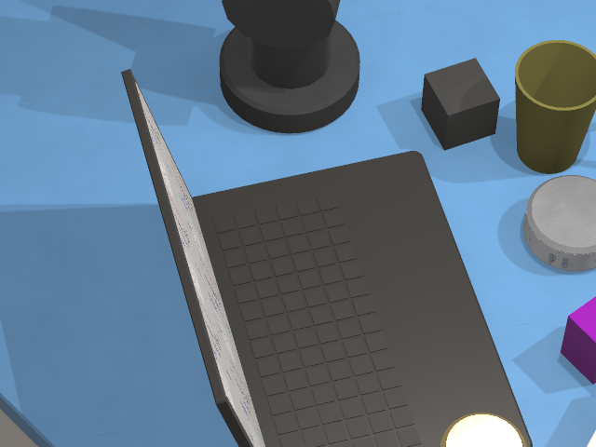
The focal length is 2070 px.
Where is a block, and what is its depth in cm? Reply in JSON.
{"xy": [460, 103], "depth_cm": 185.6}
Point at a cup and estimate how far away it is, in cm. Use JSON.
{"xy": [555, 86], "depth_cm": 186.5}
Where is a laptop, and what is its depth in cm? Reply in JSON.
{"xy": [330, 303], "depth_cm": 177.9}
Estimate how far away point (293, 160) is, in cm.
188.2
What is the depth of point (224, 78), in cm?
189.5
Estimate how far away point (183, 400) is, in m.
1.735
